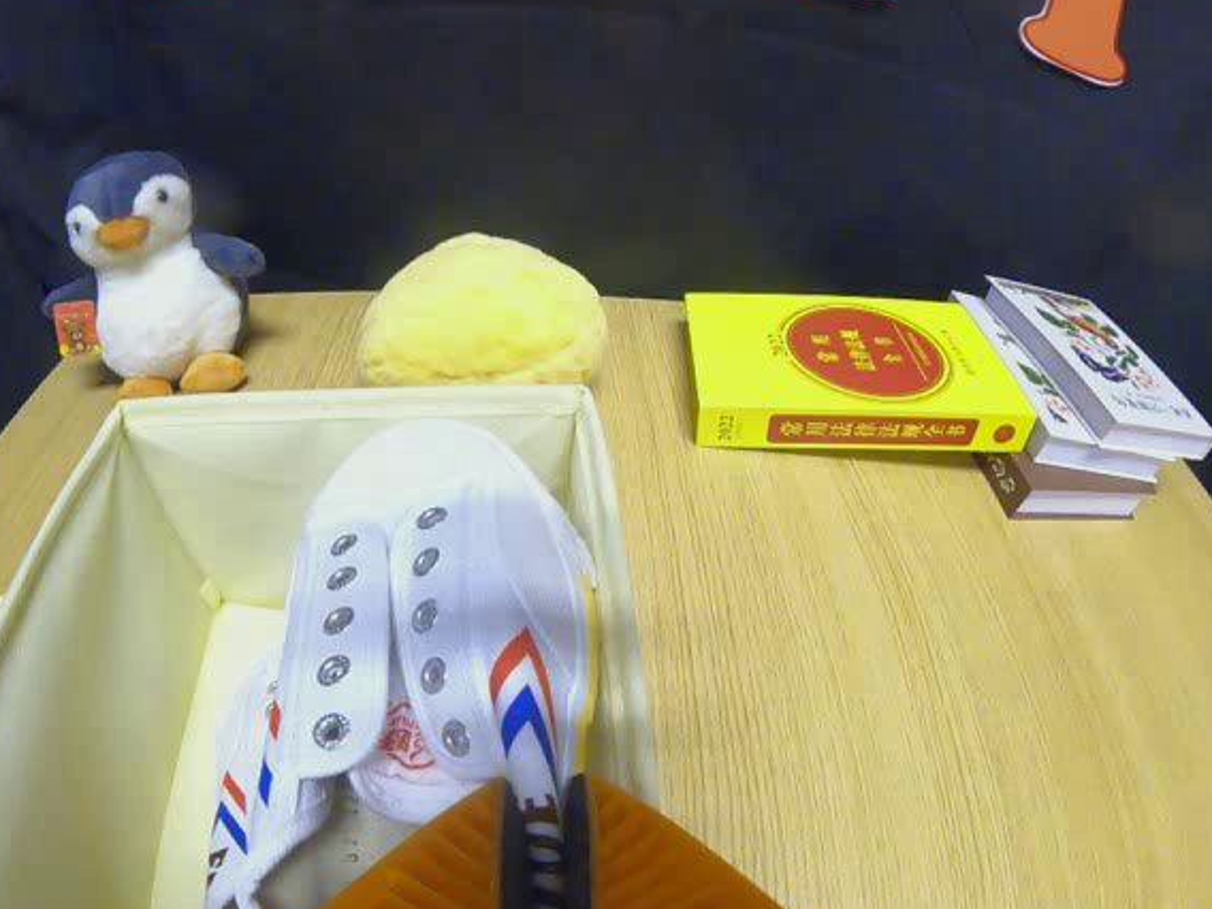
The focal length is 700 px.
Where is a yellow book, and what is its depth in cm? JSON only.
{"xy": [831, 372], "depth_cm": 46.9}
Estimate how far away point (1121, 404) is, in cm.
40.0
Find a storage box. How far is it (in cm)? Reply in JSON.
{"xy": [62, 762], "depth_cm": 19.7}
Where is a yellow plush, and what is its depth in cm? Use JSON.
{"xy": [489, 314], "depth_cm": 40.4}
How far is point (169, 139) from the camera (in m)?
0.60
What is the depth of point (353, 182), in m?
0.64
